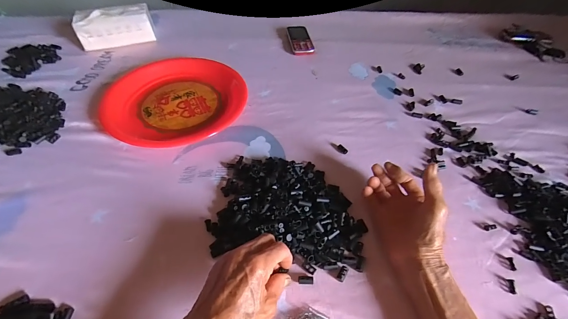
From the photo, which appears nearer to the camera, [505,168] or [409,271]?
[409,271]

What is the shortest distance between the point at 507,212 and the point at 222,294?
0.409 metres

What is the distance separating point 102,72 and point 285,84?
1.345 ft

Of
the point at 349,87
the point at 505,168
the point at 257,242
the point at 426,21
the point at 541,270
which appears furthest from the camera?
the point at 426,21

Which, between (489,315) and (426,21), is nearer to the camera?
(489,315)

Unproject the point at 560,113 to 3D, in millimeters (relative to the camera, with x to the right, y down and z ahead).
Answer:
(543, -90, 539)

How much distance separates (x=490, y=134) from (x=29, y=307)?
2.322ft

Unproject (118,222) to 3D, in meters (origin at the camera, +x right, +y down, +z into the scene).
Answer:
(-0.226, 0.086, 0.375)

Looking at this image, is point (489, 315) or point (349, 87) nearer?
point (489, 315)

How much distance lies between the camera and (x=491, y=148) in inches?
18.49

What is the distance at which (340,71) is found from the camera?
2.031ft

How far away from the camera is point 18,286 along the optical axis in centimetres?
31.9

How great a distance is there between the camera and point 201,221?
379 millimetres

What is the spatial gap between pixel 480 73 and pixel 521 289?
47.7 cm

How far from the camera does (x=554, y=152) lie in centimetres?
47.7

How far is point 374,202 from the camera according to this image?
392 mm

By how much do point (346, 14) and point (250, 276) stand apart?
77.9 cm

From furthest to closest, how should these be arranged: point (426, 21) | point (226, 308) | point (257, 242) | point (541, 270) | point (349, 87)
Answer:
point (426, 21) → point (349, 87) → point (541, 270) → point (257, 242) → point (226, 308)

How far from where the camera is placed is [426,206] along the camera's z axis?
32.8cm

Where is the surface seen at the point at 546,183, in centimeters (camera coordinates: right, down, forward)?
(40.9, 3.8, 42.9)

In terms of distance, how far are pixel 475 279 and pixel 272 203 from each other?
0.896 ft

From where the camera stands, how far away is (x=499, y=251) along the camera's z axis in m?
0.365

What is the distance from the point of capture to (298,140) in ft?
1.583
